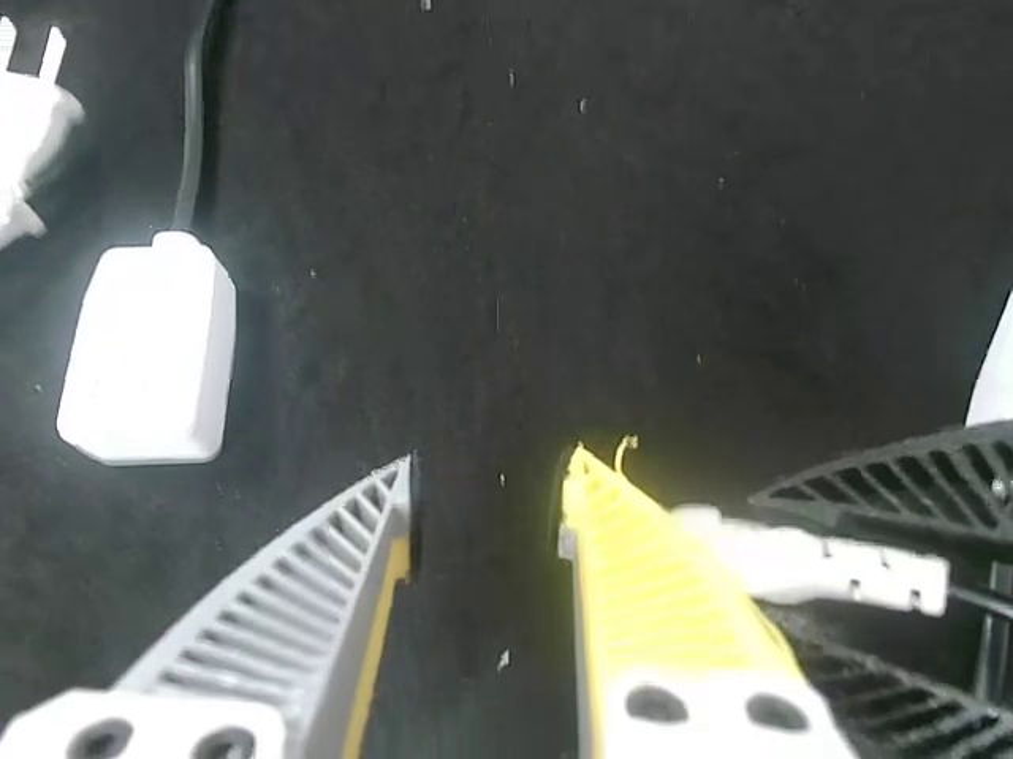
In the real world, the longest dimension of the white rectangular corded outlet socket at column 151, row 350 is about 5 cm.
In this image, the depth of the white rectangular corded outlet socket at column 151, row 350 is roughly 15 cm.
